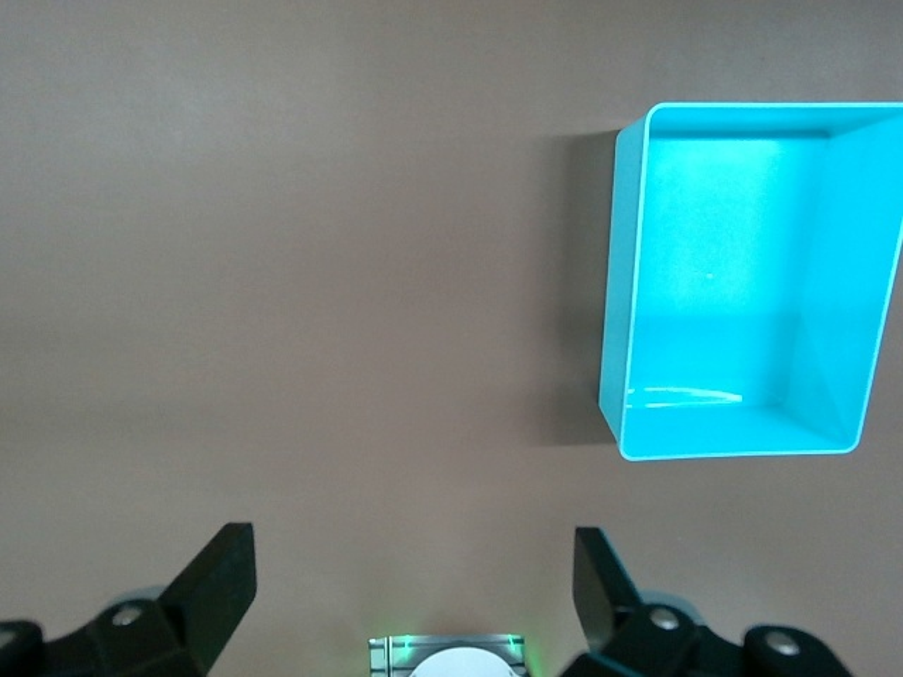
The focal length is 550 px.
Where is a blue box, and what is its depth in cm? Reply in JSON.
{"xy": [756, 212], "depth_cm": 54.4}
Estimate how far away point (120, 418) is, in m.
0.572
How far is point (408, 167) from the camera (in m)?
0.511
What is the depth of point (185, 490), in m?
0.598
